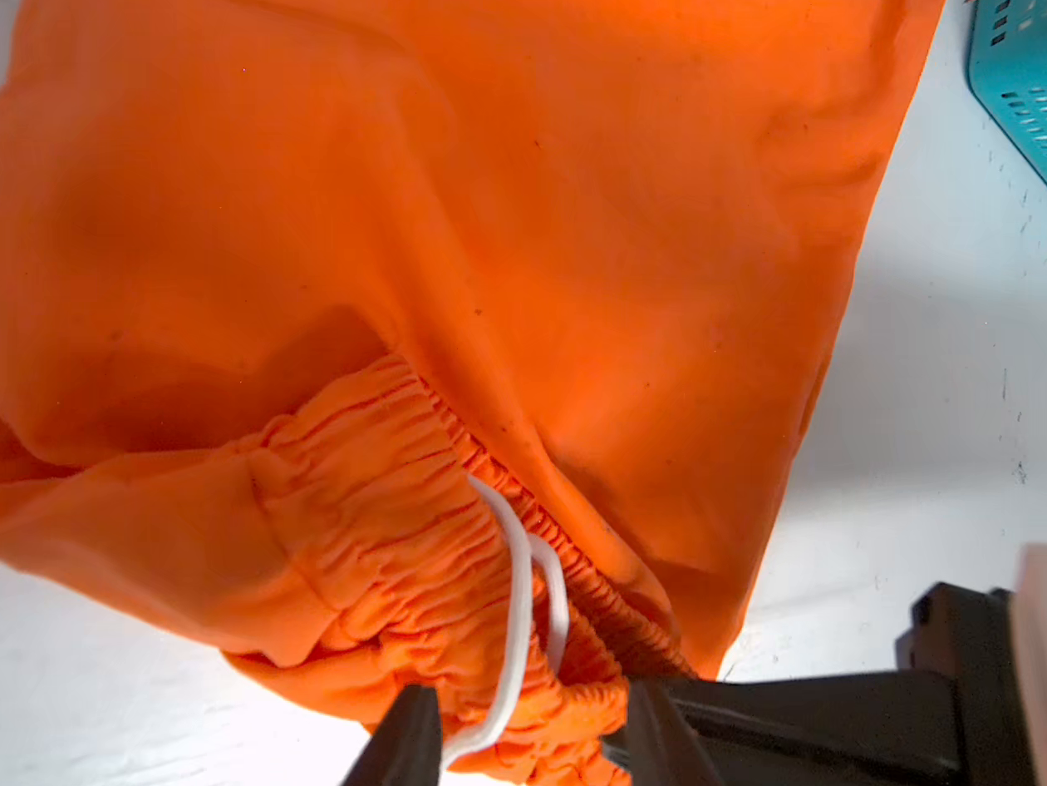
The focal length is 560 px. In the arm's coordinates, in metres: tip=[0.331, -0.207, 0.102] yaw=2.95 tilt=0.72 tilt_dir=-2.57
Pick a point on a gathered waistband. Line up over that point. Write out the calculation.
Gathered waistband: at (406, 506)
Spot straight below the gripper: (446, 624)
Gap right in the picture ≈ -0.008 m
Gap up in the picture ≈ 0.025 m
Picture right, in the arm's axes = (cos(yaw), sin(yaw)) = (cos(2.95), sin(2.95)) = (-0.982, 0.190)
Picture up, in the arm's axes = (-sin(yaw), cos(yaw)) = (-0.190, -0.982)
Move = gap right · picture right + gap up · picture up = -0.008 · (-0.982, 0.190) + 0.025 · (-0.190, -0.982) = (0.003, -0.026) m
New position = tip + move = (0.331, -0.207) + (0.003, -0.026) = (0.334, -0.233) m
Distance to move = √(0.003² + (-0.026)²) = 0.026 m
Lined up to begin with (within 0.02 m)? 0.026 ≥ 0.02, so no
